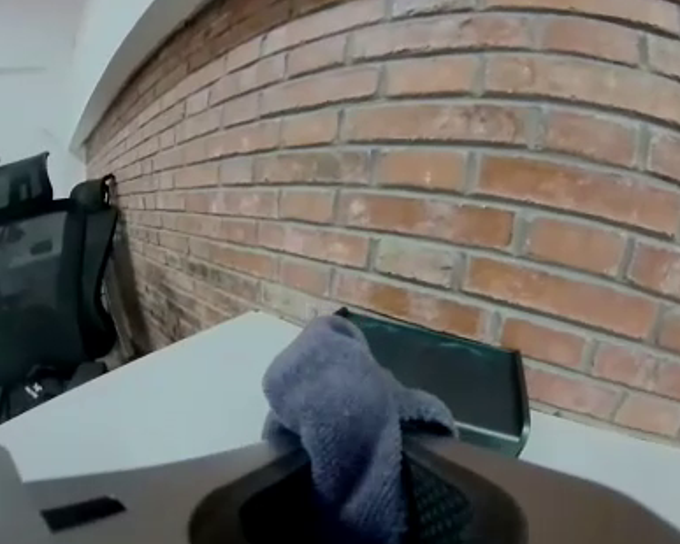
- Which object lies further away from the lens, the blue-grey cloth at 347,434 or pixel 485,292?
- Pixel 485,292
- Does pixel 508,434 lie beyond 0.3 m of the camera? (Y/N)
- N
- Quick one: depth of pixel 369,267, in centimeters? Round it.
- 37 cm
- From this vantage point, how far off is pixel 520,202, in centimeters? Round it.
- 25 cm
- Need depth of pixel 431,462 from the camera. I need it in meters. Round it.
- 0.06 m
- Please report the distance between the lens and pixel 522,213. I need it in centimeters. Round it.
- 25 cm
